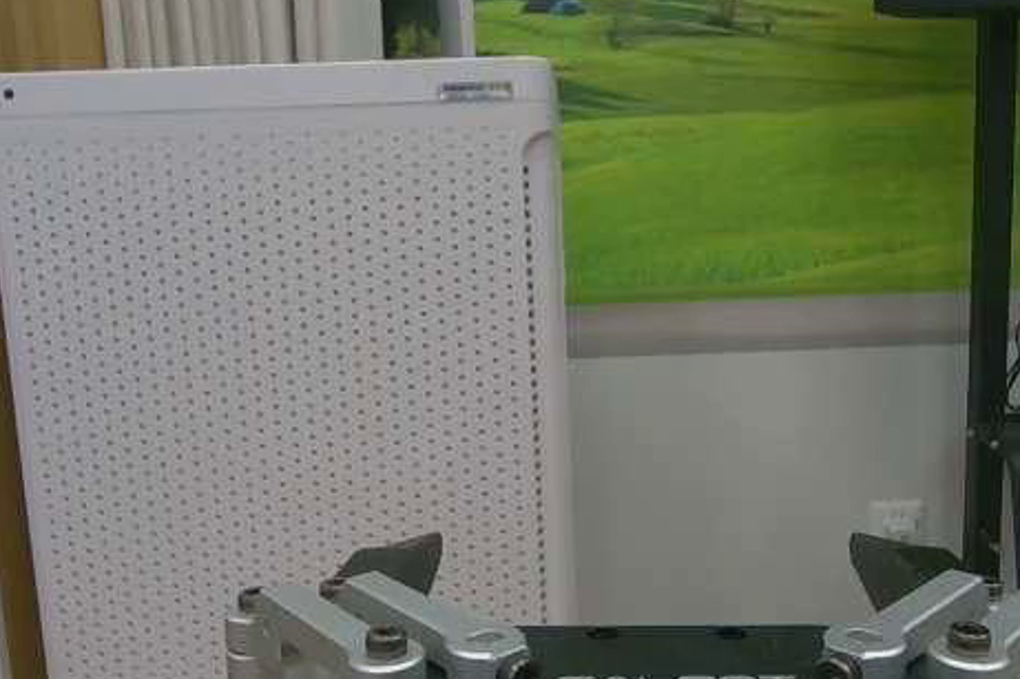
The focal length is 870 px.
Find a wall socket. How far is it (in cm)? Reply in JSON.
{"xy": [897, 520], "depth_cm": 142.3}
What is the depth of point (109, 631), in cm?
90.9
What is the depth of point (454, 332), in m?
0.862
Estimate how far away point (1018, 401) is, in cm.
140.8
